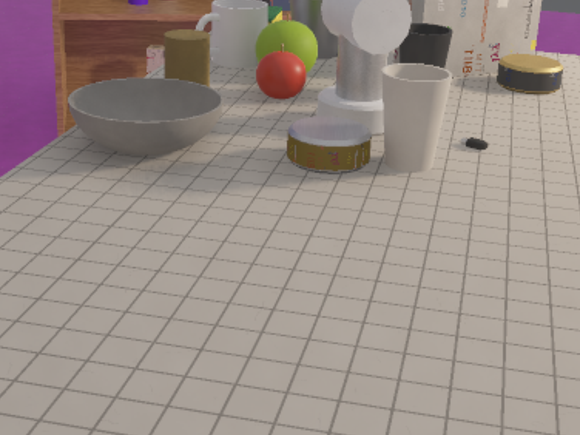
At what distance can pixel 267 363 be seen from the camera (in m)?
0.63

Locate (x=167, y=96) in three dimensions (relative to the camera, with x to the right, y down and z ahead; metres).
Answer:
(-0.135, -0.133, 1.057)

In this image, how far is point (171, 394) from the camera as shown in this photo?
0.60 metres

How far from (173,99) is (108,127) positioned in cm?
14.7

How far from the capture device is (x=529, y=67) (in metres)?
1.23

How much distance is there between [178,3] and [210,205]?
1523 millimetres

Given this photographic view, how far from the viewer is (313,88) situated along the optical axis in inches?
48.14

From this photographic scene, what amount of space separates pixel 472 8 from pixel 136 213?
2.093ft

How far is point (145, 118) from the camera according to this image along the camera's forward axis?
1048 millimetres

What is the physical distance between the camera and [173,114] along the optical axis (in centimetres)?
104.9

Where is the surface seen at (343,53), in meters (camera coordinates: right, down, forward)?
(0.058, -0.180, 1.048)

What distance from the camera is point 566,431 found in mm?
575

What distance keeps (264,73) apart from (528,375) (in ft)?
2.01

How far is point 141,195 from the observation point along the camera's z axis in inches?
34.62

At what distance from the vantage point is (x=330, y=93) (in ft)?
3.55

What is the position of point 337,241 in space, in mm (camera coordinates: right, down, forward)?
(39, 20, 806)
